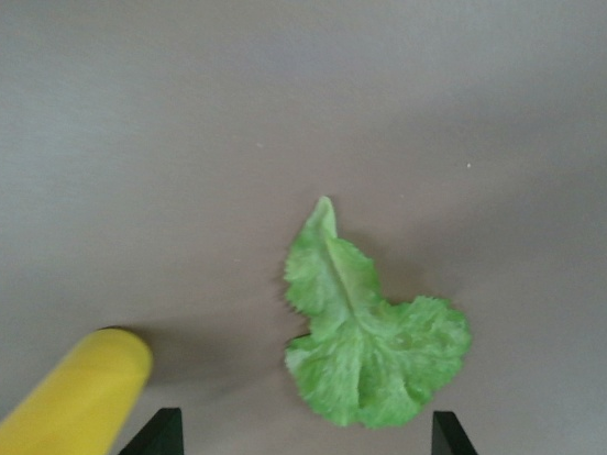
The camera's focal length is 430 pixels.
If the camera moved only as far as the yellow bottle at (66, 425) is away, would it still fall short of the green lettuce leaf at (372, 362)?
A: yes
B: no
Answer: A
If they were matching objects, which would take up fewer pixels in this wrist-camera shot, the green lettuce leaf at (372, 362) or the yellow bottle at (66, 425)?
A: the green lettuce leaf
B: the yellow bottle
Answer: A
Measuring the yellow bottle at (66, 425)'s sideways offset from the gripper along the camera's right-to-left axis, is it negative or positive?
A: negative
B: positive
Answer: B
Which direction, as seen by the camera, would carry the yellow bottle at (66, 425) toward the green lettuce leaf at (372, 362) rather than away from it: right or left?
A: left
B: right
Answer: B
